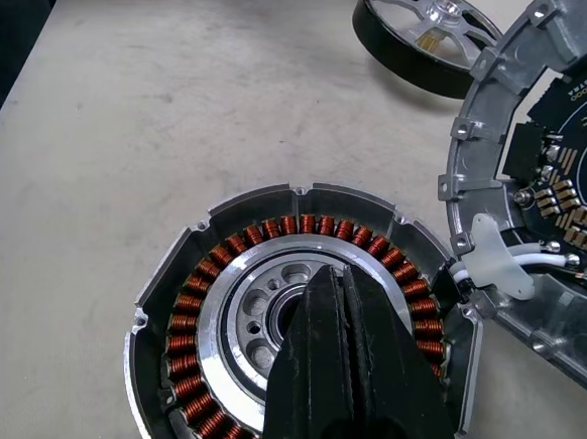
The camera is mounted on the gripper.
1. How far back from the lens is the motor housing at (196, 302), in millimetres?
119 millimetres
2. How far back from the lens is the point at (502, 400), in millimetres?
118 millimetres
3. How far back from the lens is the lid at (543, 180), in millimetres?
98 millimetres
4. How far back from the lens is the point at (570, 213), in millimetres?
92 millimetres
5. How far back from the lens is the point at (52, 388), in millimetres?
125 millimetres
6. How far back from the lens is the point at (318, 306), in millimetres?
79 millimetres
